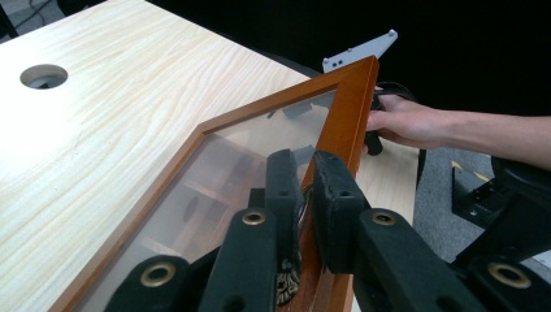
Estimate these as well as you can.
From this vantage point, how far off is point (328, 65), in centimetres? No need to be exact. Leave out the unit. 33
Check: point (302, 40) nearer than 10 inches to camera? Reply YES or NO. NO
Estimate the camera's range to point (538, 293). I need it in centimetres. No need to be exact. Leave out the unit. 5
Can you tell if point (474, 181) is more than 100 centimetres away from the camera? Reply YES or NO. YES
